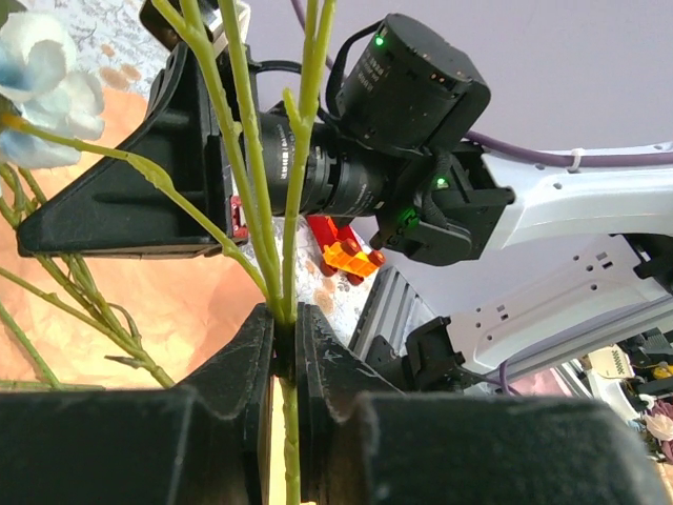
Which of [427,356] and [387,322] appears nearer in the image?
[427,356]

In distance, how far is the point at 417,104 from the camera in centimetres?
23.4

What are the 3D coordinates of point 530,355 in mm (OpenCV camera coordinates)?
(318, 170, 772)

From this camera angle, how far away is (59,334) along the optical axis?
1.099 feet

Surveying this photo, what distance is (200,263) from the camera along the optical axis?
493 millimetres

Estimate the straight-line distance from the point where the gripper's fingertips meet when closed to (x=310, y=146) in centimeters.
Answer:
12.5

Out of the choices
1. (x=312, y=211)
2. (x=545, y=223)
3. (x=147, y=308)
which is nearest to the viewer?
(x=312, y=211)

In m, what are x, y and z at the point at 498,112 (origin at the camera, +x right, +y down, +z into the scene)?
(0.245, -0.214, 0.711)

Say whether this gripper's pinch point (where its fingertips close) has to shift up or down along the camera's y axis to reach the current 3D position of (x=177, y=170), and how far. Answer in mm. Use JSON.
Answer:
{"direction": "up", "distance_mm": 59}

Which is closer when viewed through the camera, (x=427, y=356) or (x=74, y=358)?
(x=74, y=358)

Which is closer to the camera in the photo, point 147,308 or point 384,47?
point 384,47

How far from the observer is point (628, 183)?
0.327 meters

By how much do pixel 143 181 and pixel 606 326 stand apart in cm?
69.8

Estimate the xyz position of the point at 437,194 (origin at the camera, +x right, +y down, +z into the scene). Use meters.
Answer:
(0.063, -0.037, 0.291)

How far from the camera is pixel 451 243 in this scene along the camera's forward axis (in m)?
0.296

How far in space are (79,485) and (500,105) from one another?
0.765 m

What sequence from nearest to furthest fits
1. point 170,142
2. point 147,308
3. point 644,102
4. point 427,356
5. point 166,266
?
point 170,142, point 147,308, point 166,266, point 427,356, point 644,102

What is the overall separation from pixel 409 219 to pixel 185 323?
0.262 meters

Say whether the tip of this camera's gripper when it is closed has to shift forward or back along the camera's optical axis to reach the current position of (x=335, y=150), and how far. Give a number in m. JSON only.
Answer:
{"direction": "forward", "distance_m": 0.108}

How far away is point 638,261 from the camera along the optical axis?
0.414m

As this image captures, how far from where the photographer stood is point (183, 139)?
20.9cm

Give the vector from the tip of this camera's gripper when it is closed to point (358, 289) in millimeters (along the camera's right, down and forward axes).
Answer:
(48, 39, 582)

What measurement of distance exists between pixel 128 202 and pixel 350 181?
4.87 inches

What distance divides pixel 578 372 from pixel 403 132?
1365mm

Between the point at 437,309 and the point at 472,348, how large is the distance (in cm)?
39.8

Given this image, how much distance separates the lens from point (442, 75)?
0.733 feet

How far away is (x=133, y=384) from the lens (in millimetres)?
363
